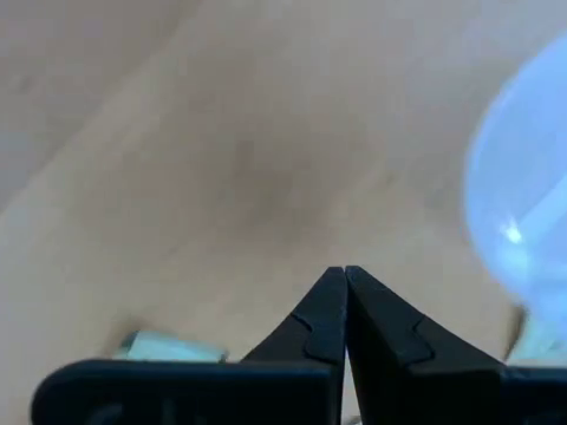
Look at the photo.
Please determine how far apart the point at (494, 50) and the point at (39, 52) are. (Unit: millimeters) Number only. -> 116
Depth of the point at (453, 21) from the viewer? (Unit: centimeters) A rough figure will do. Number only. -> 10
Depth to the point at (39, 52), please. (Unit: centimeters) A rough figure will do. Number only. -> 9
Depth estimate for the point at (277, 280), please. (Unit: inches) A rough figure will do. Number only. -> 5
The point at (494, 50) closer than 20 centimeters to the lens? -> yes
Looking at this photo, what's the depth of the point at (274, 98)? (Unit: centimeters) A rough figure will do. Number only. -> 10
